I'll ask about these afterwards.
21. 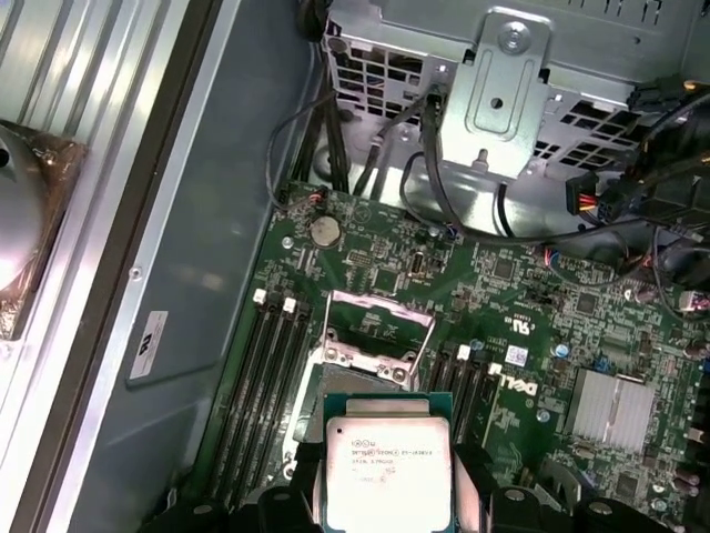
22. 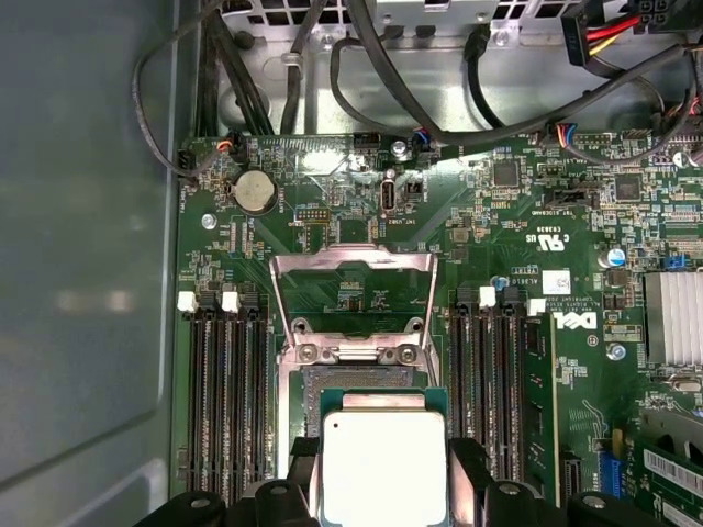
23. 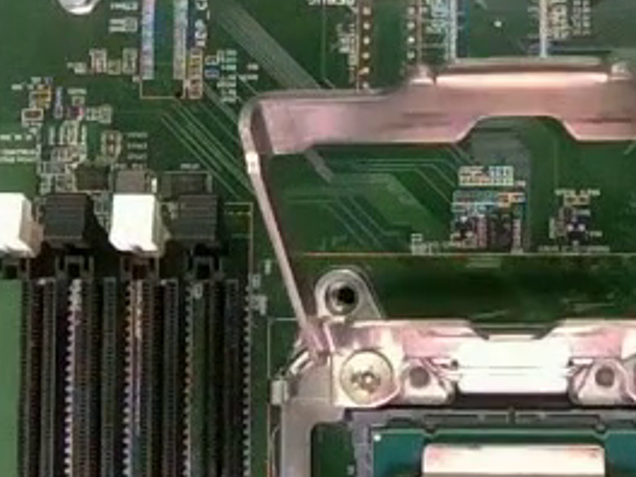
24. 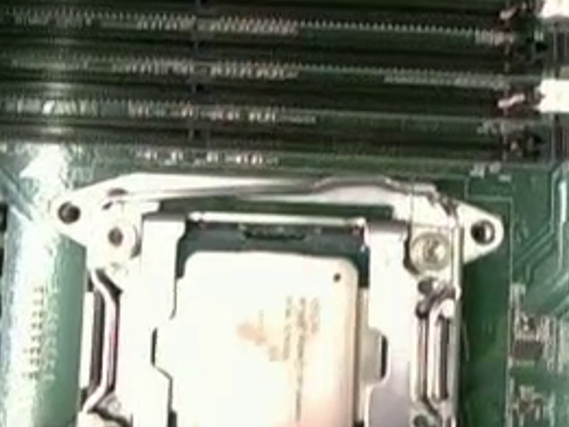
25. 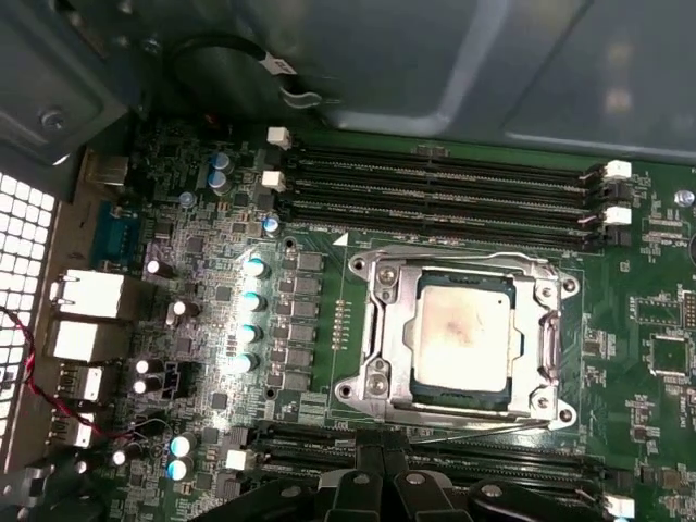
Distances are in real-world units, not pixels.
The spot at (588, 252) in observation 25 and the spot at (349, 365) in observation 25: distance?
4.7 inches
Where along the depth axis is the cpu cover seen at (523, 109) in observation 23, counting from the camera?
5.8 inches
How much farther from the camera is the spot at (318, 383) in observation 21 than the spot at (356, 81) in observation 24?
3.8 inches
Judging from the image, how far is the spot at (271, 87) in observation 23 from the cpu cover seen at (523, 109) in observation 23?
1.7 inches
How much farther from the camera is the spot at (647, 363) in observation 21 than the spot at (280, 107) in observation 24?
3.3 inches
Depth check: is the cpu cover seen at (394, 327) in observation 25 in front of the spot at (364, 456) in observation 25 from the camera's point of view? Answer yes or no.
no
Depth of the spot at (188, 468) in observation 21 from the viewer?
11.4 inches
